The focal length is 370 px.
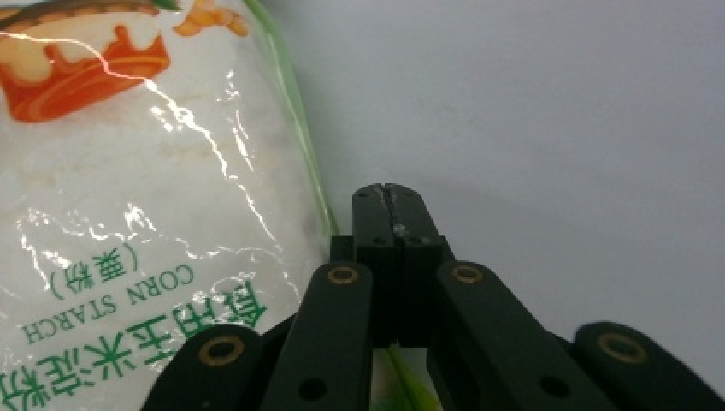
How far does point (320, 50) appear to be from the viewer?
0.16 metres

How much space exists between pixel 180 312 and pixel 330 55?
11.9 centimetres

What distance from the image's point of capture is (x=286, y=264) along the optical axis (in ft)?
0.34

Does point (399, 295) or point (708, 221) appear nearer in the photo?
point (399, 295)

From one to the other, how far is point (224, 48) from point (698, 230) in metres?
0.18

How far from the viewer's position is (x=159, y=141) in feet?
0.36

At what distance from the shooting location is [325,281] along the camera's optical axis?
0.07m

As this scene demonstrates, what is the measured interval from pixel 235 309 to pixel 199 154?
0.04m

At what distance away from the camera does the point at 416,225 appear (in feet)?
0.29

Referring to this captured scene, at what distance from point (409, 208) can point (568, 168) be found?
0.300 feet

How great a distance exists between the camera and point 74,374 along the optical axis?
118 mm

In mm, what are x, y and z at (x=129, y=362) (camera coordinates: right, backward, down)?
(-62, -99, 42)

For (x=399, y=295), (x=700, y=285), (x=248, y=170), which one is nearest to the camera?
(x=399, y=295)

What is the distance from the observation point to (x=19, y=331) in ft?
0.33

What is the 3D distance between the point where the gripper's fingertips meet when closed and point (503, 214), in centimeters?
6.4

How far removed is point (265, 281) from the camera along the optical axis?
0.10 metres

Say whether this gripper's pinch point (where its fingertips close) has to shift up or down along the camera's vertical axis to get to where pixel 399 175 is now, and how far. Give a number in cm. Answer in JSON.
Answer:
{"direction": "up", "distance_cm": 2.1}

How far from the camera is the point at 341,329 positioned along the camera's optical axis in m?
0.06

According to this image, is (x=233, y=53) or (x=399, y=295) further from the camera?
(x=233, y=53)

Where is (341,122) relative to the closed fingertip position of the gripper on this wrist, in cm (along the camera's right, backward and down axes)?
(-1.8, -5.1, -4.5)

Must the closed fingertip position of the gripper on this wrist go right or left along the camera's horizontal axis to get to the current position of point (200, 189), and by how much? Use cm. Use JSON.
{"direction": "left", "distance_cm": 5.4}

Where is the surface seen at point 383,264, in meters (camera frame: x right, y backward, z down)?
(0.005, -0.082, 0.013)

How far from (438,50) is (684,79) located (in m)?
0.10

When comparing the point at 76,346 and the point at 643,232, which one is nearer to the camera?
the point at 76,346

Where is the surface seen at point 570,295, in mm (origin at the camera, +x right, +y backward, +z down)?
(84, -147, 35)

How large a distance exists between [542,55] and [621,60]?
31mm

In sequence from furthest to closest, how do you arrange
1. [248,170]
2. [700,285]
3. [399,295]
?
[700,285], [248,170], [399,295]
